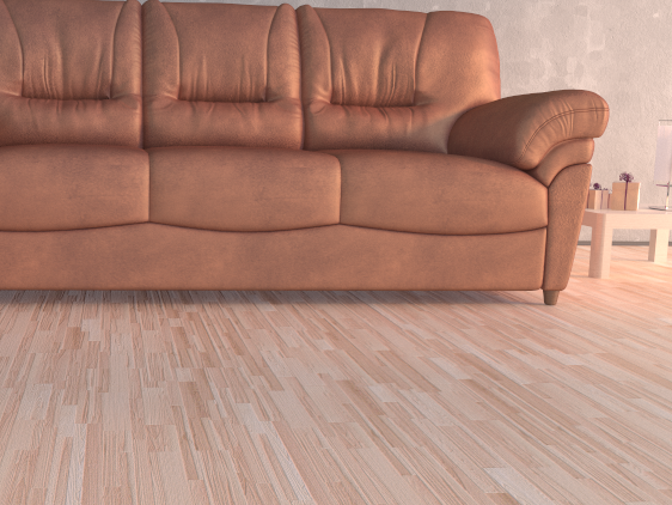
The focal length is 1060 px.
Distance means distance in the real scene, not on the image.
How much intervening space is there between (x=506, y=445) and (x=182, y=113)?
2.12 meters

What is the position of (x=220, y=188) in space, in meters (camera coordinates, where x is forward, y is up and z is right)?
(3.04, 0.18, -0.33)

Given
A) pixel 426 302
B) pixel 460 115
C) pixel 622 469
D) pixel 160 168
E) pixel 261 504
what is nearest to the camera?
pixel 261 504

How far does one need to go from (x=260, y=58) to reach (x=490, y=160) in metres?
0.94

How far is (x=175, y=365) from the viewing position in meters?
2.32

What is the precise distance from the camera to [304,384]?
2.19m

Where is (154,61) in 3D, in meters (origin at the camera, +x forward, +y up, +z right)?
(3.67, 0.66, -0.63)

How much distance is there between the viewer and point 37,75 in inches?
141

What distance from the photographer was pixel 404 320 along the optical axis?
9.83ft

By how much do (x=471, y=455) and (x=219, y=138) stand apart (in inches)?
82.0

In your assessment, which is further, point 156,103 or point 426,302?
point 156,103

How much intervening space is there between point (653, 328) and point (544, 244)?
44 cm

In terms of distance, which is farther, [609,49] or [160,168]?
[609,49]

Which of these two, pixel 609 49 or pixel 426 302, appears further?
pixel 609 49

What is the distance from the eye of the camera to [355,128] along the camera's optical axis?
12.2 ft

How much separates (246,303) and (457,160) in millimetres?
759

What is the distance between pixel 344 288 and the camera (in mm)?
3180

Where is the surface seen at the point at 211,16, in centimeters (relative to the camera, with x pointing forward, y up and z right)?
(377, 83, -44)

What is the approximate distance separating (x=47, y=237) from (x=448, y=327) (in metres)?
1.16

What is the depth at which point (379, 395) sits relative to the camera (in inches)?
83.8

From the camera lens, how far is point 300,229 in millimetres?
3139

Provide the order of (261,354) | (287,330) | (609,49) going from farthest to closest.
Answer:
(609,49), (287,330), (261,354)

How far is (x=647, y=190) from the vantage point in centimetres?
523
